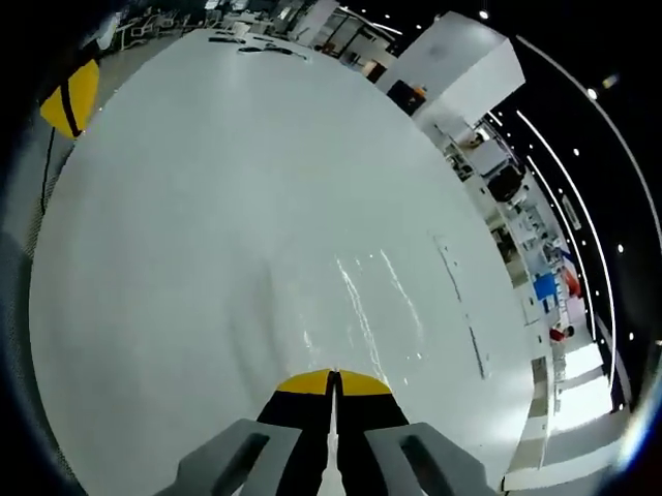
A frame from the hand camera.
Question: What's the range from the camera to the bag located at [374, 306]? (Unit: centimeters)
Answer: 23.6

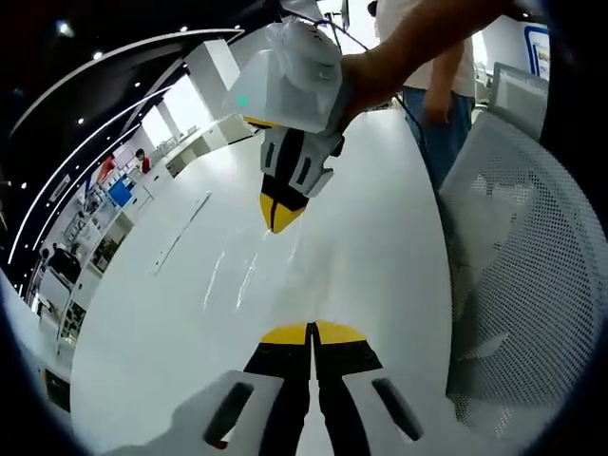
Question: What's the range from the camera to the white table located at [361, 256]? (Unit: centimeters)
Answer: 25.8

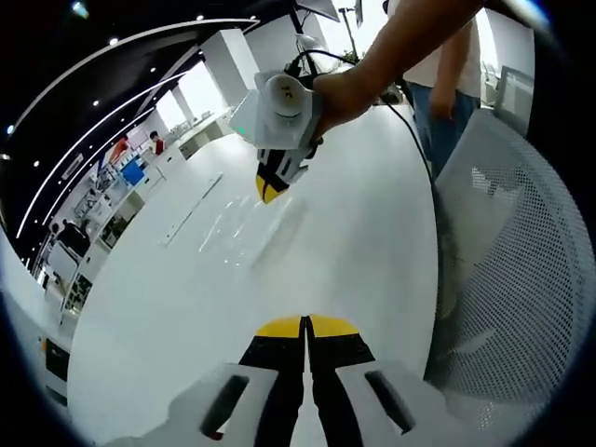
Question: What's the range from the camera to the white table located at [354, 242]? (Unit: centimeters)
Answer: 27.2

